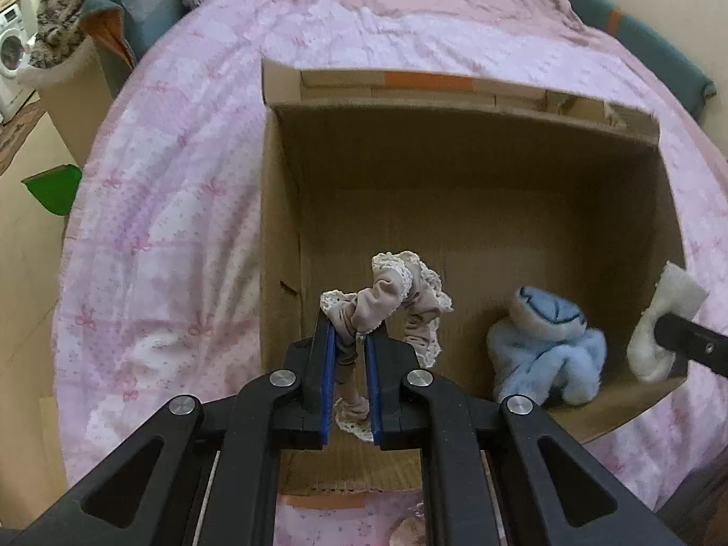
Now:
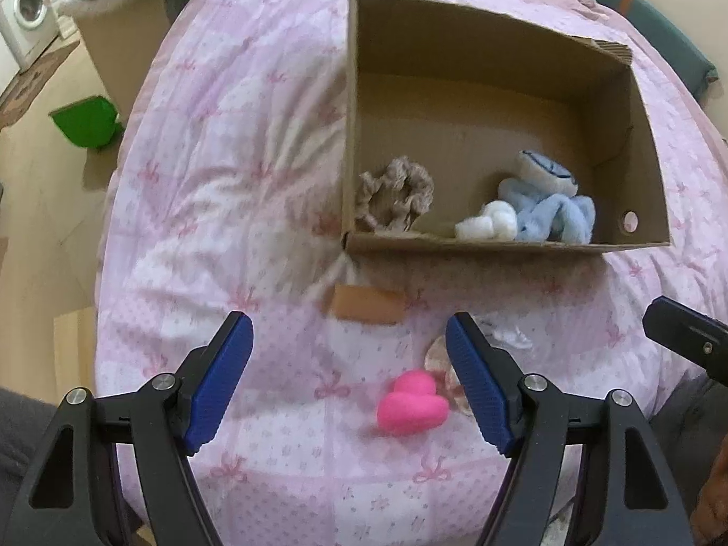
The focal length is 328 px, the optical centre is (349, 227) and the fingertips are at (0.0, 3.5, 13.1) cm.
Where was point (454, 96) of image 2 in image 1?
[430, 212]
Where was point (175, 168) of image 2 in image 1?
[112, 312]
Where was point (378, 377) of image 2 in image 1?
out of view
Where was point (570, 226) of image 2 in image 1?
[575, 384]
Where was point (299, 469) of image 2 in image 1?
out of view
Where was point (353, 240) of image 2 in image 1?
[298, 474]
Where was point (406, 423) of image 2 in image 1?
out of view
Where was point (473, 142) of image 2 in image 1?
[455, 273]
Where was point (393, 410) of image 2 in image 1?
out of view
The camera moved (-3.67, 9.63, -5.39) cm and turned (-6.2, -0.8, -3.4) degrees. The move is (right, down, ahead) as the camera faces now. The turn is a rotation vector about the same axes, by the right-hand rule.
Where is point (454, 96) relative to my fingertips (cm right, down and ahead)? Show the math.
In image 1: (430, 212)
Lens distortion: too large to triangulate
Estimated depth ≈ 29.9 cm
Right of the camera ≈ 10.5 cm
Down from the camera ≈ -13.2 cm
Offset = (right, down, depth) - fingertips = (10.5, -13.2, 29.9) - (0.0, 3.5, 13.1) = (10.5, -16.7, 16.8) cm
Between the fingers? no
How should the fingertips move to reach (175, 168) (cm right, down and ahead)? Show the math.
In image 1: (112, 312)
Lens distortion: too large to triangulate
Estimated depth ≈ 28.4 cm
Right of the camera ≈ -16.9 cm
Down from the camera ≈ -5.8 cm
Offset = (right, down, depth) - fingertips = (-16.9, -5.8, 28.4) - (0.0, 3.5, 13.1) = (-16.9, -9.3, 15.3) cm
Between the fingers? no
